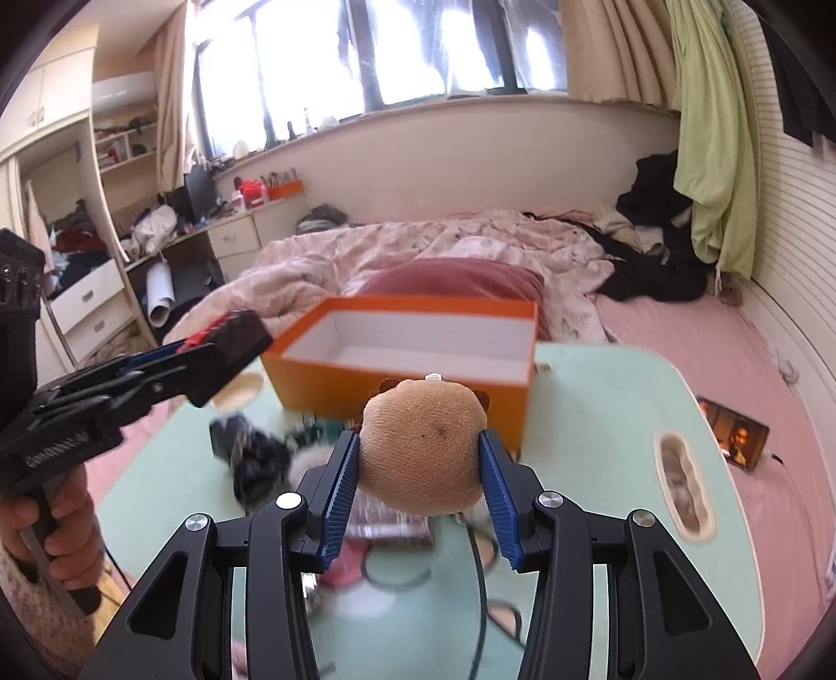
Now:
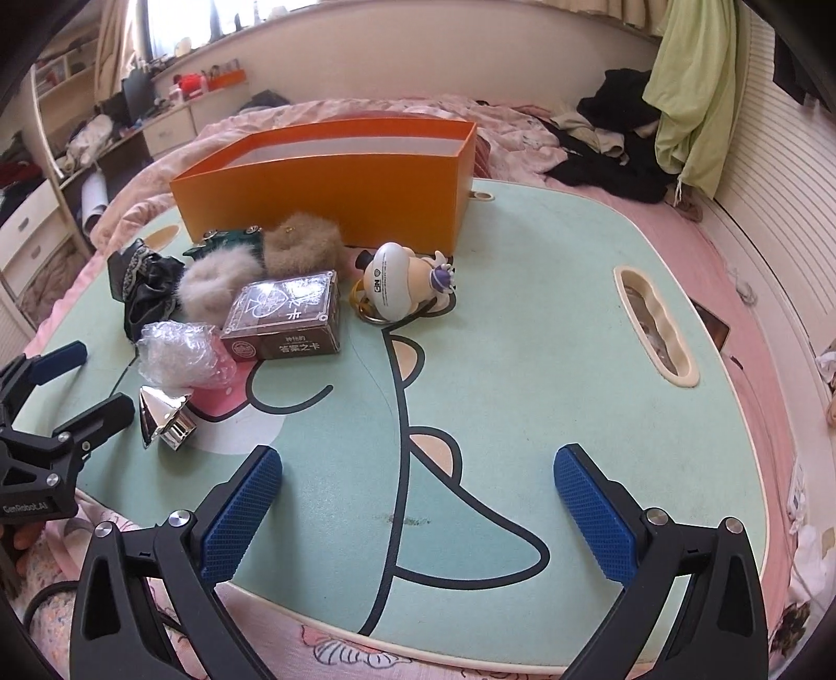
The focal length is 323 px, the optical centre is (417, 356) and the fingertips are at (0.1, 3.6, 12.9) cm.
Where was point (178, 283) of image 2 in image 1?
[286, 467]
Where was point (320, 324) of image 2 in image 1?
[423, 533]
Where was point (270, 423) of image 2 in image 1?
[383, 597]
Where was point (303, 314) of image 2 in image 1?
[409, 527]
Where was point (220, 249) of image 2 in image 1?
[323, 442]
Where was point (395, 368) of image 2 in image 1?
[477, 559]
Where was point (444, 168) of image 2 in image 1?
[518, 393]
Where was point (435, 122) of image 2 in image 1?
[501, 305]
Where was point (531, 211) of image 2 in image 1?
[585, 379]
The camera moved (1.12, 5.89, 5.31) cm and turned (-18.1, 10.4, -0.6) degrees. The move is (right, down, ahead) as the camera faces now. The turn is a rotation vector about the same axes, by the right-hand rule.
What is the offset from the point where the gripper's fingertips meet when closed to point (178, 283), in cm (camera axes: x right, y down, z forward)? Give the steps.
Same point in image 1: (286, 467)
Lens distortion: too large to triangulate
Estimated depth ≈ 16.1 cm
Right of the camera ≈ -15.4 cm
Down from the camera ≈ -4.7 cm
From the fingertips = (right, down, depth) - fingertips = (-15.4, -4.7, 16.1) - (0.1, 3.6, 12.9) = (-15.5, -8.3, 3.2) cm
Between the fingers? no
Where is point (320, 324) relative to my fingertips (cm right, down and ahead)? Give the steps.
Same point in image 1: (423, 533)
Lens distortion: too large to triangulate
Estimated depth ≈ 13.3 cm
Right of the camera ≈ -4.2 cm
Down from the camera ≈ -1.3 cm
From the fingertips = (right, down, depth) - fingertips = (-4.2, -1.3, 13.3) - (0.1, 3.6, 12.9) = (-4.3, -4.9, 0.4) cm
Between the fingers? no
